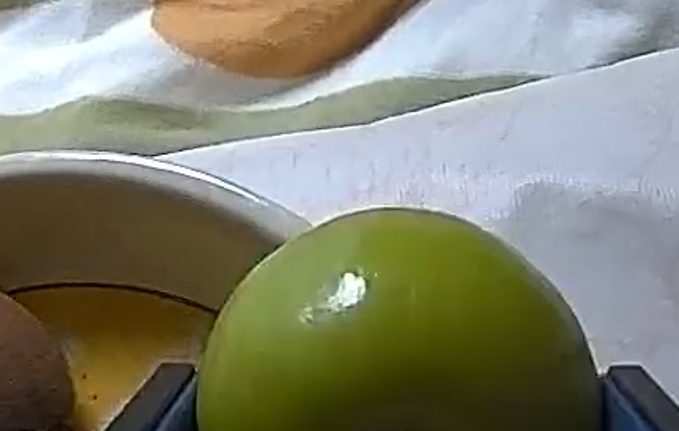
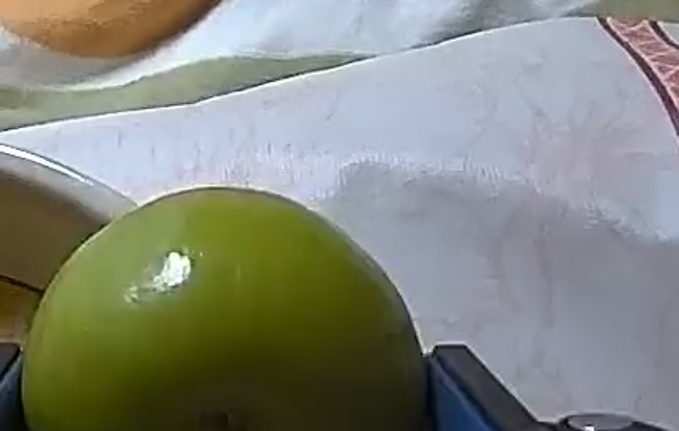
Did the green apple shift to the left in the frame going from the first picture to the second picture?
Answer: Yes
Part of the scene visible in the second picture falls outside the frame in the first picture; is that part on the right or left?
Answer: Right
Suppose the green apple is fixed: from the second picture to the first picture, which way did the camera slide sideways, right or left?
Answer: Left
